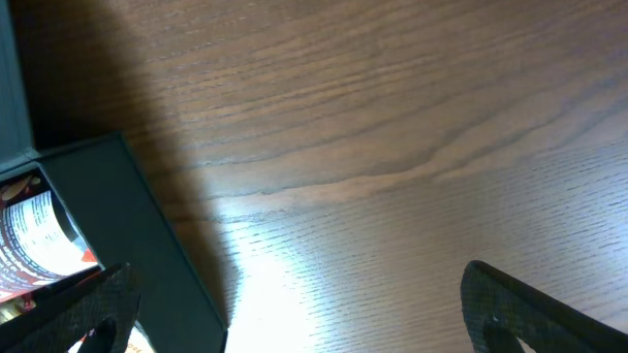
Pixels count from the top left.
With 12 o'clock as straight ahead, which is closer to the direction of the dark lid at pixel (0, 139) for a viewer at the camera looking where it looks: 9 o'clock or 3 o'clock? 9 o'clock
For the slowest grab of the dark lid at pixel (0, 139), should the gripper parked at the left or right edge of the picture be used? right
